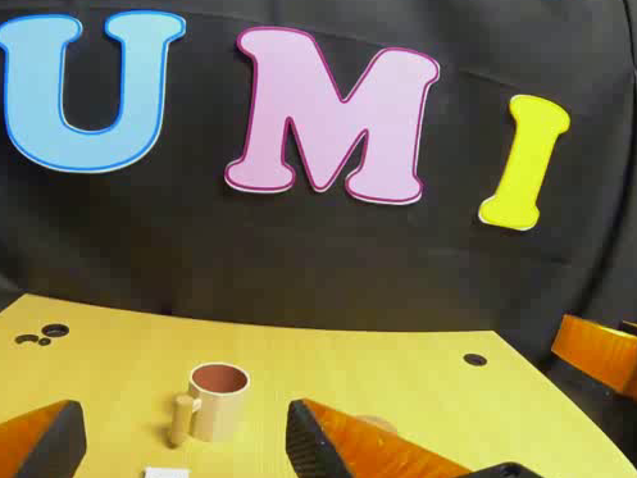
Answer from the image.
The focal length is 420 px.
[request] Depth check: is the cup near (x=215, y=401) in front of the desk near (x=500, y=422) from the camera's point of view?
[reply] Yes
[request] Compute the depth of the spot at (x=122, y=286) in camera coordinates.
[reply] 75.8 cm
[request] Estimate the distance between the camera and the spot at (x=441, y=90).
[reply] 67.8 cm
[request] Pick the farther one: the spot at (x=297, y=370) or the spot at (x=189, y=37).
[reply] The spot at (x=297, y=370)
[request] What distance is the spot at (x=336, y=356) from the camera at?
[reply] 77.2 cm
